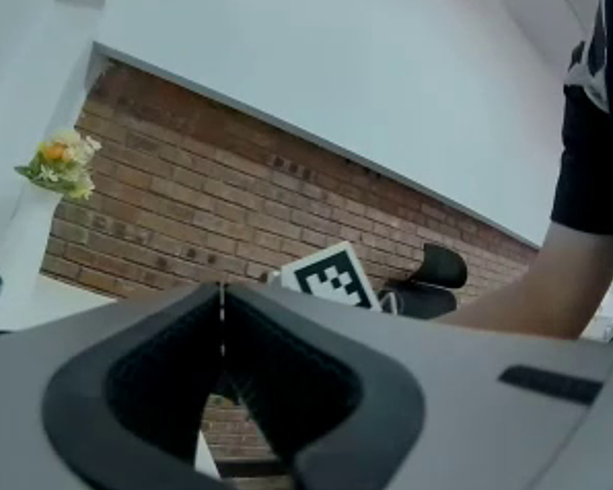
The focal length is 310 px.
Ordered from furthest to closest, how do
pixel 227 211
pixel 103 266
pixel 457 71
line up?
pixel 457 71 → pixel 227 211 → pixel 103 266

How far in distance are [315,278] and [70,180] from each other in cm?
51.0

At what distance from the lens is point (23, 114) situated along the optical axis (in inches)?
19.90

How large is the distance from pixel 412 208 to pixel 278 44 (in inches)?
40.11

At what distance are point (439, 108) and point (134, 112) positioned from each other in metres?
1.35

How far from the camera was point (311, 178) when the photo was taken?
1.22 metres

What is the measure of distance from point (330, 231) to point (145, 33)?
1.00 metres

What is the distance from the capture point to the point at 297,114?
0.99 metres

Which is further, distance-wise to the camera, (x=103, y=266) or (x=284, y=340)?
(x=103, y=266)

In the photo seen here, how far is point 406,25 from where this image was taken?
1237 mm

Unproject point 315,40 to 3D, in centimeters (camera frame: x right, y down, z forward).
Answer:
(6.8, -73.2, 98.3)

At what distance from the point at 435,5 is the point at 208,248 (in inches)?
66.22

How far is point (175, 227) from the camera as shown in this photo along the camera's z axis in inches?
37.79

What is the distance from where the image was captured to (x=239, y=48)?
0.84 m

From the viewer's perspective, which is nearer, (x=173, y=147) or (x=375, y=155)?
(x=173, y=147)

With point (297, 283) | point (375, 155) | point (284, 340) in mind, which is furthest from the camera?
point (375, 155)

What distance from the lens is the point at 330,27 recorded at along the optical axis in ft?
3.32

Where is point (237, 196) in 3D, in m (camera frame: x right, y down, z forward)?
(-0.236, -0.162, 1.061)

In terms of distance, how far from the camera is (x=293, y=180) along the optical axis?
1174 millimetres

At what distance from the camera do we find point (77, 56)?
54.7 cm

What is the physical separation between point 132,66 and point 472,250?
79.15 inches

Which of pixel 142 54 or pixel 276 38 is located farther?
pixel 276 38

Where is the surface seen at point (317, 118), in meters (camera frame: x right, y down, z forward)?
(0.053, -0.432, 1.035)
